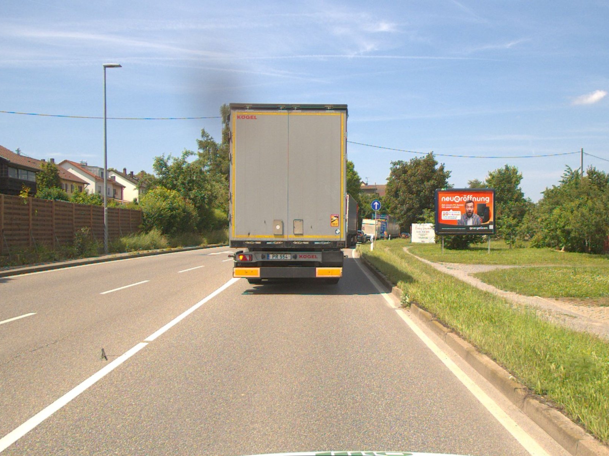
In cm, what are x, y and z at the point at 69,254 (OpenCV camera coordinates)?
(-898, 97, 2388)

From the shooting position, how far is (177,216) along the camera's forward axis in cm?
3732

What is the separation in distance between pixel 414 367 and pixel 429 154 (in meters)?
58.6

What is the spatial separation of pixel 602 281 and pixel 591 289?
1798mm

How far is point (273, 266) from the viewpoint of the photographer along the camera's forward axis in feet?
45.7

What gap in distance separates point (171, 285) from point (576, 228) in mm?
28489

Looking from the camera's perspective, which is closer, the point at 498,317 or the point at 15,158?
the point at 498,317

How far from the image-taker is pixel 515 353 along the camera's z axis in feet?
20.3

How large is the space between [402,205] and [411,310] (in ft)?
175

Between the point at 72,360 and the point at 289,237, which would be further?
the point at 289,237

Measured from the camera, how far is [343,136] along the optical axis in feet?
43.2

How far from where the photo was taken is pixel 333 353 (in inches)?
293

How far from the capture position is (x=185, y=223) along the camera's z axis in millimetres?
39769

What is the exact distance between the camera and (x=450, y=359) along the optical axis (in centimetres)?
705

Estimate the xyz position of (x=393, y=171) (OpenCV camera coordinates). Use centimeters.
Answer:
(1039, -634, 7135)

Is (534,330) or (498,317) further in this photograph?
(498,317)

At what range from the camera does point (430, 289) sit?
11.4 m

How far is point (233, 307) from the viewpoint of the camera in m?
11.4

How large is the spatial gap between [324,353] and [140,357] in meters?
2.14

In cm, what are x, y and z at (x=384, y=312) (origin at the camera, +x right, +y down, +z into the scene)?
(141, 143, 1082)

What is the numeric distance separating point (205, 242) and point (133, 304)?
103ft

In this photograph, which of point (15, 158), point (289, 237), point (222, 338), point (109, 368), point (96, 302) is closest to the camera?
point (109, 368)

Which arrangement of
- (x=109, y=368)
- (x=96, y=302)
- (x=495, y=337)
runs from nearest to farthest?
(x=109, y=368)
(x=495, y=337)
(x=96, y=302)
